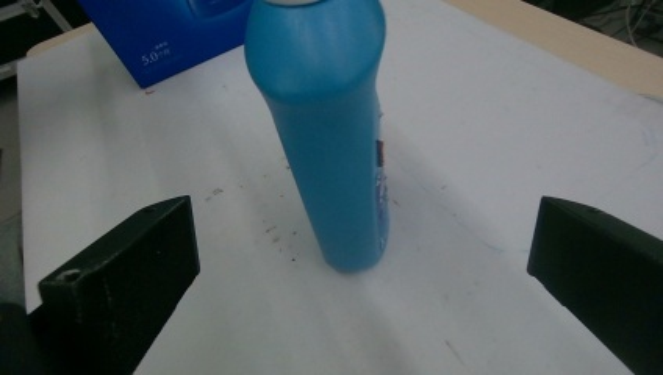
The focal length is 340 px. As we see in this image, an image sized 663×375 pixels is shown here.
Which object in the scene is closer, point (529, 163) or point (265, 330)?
point (265, 330)

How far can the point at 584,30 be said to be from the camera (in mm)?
372

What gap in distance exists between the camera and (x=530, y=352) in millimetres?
190

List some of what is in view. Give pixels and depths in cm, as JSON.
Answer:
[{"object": "blue bottle", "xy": [332, 133], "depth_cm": 13.1}]

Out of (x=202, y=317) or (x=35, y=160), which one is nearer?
(x=202, y=317)

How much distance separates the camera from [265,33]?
11.3 centimetres

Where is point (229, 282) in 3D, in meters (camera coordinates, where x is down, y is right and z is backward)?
(0.067, -0.072, -0.241)

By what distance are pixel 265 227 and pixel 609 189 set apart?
0.825 feet

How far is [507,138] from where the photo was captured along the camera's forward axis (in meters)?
0.280

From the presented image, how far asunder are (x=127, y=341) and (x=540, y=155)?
0.953 feet

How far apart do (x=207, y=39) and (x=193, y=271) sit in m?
0.375

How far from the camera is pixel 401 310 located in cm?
21.3

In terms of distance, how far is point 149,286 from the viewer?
0.073 metres

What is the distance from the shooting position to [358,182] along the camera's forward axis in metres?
0.157

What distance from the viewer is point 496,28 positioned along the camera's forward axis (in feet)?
1.209

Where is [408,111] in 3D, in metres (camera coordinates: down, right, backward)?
(-0.070, 0.072, -0.314)

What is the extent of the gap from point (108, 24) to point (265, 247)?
282 mm

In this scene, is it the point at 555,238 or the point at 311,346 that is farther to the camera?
the point at 311,346
